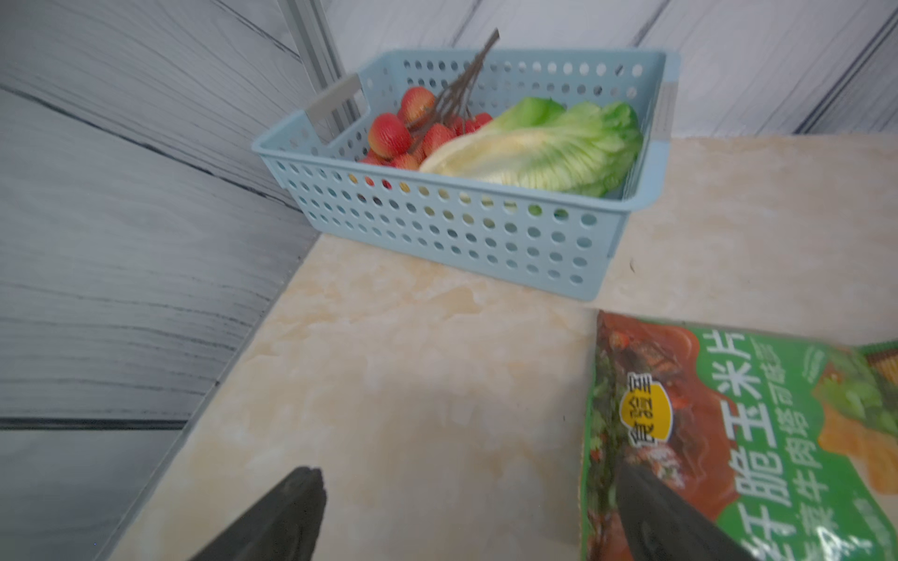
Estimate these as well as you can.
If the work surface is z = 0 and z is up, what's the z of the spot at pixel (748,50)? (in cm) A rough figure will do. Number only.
7

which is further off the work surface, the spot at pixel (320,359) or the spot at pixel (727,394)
spot at pixel (727,394)

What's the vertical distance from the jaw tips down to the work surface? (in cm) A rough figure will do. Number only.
8

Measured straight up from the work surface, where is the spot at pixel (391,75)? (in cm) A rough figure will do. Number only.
8

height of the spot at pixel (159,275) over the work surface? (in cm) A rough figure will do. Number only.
3

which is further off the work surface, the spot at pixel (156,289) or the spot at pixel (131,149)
spot at pixel (131,149)

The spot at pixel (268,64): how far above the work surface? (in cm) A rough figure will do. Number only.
11

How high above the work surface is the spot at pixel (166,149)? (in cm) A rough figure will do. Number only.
9

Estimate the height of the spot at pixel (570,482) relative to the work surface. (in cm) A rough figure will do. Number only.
0

